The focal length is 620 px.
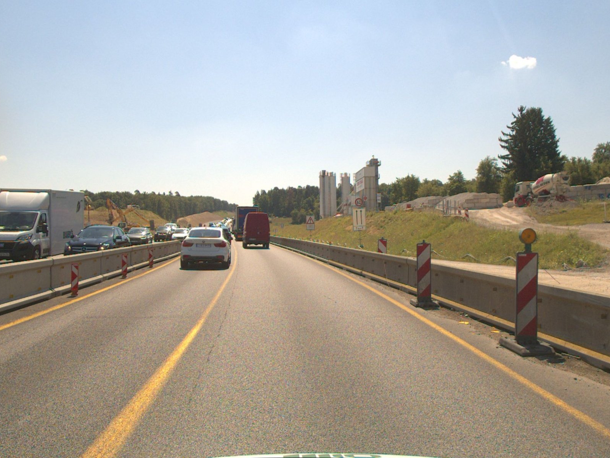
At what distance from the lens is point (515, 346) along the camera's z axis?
788 cm

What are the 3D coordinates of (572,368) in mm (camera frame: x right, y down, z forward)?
(2949, 1469, 6822)

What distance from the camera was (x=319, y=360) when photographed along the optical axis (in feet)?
23.8

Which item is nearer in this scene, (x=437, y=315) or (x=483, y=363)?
(x=483, y=363)

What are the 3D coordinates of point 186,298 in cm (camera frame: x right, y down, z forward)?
(-258, 144, 1335)

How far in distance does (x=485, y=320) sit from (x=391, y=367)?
3.93 metres

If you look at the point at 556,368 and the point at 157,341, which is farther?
the point at 157,341

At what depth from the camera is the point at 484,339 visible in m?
8.44

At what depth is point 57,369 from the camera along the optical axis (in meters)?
6.76

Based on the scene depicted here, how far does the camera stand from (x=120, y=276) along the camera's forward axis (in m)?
19.1

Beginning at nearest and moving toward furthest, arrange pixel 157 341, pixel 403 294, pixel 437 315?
1. pixel 157 341
2. pixel 437 315
3. pixel 403 294

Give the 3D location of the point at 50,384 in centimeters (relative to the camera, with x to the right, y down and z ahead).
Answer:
(-249, 144, 600)

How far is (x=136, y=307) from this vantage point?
11.8m

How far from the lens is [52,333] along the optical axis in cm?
897

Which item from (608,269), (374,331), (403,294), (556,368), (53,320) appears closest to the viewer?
(556,368)

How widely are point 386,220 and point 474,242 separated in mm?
30332

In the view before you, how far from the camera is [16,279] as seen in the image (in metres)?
11.0

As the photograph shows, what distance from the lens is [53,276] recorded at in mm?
13136

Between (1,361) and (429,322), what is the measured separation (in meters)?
6.26

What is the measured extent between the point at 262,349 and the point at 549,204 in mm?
60171

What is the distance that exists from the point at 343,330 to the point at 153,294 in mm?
6121

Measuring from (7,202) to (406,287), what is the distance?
18065 mm

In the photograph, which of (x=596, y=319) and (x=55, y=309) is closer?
(x=596, y=319)
